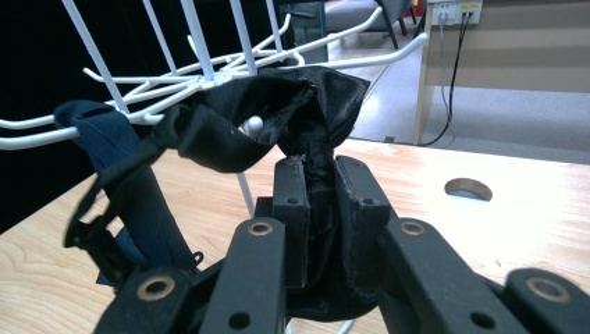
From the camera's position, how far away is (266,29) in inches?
51.67

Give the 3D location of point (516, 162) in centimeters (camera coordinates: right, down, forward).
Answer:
(28.3, -0.6, 38.2)

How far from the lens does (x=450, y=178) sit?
0.373 meters

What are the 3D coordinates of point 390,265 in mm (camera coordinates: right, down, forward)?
(22, 23, 70)

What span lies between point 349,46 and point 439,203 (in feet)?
10.805

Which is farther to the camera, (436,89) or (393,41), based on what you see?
(393,41)

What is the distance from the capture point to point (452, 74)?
129.7cm

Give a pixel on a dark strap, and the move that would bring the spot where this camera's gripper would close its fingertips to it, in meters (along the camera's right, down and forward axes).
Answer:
(134, 185), offset (-0.066, 0.000, -0.006)

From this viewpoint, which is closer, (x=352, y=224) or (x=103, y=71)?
(x=352, y=224)

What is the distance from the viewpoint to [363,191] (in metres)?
0.081

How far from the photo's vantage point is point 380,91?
222.6cm

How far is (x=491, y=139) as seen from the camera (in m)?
1.518

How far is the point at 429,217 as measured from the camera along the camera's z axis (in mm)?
326

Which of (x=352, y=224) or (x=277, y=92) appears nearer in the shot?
(x=352, y=224)

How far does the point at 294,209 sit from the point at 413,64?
2.826 meters

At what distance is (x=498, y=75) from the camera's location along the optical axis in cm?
123.6

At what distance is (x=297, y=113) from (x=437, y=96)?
68.99 inches

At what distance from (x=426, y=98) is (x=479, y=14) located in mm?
431
